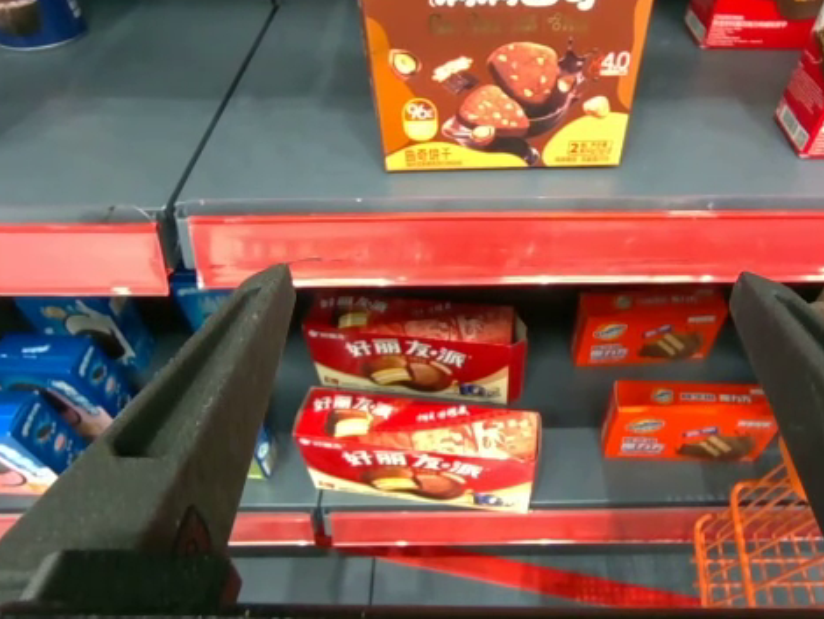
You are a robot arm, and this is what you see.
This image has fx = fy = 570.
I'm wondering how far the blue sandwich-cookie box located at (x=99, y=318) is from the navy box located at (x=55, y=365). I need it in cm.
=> 6.6 centimetres
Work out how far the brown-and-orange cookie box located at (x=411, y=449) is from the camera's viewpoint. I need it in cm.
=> 50.8 centimetres
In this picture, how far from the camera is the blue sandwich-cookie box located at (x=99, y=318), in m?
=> 0.587 metres
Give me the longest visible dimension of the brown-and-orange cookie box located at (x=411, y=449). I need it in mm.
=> 220 millimetres
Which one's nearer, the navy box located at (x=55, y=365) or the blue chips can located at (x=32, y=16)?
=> The blue chips can
